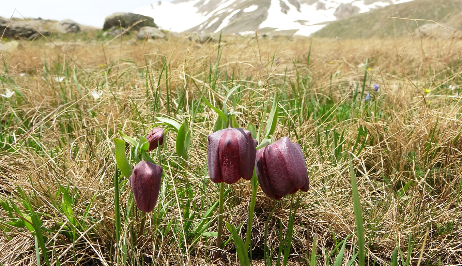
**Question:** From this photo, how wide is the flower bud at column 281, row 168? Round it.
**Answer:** 3cm.

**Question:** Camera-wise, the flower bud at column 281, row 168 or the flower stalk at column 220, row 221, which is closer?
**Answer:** The flower bud.

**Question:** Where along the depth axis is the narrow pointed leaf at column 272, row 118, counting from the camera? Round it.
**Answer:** 29cm.

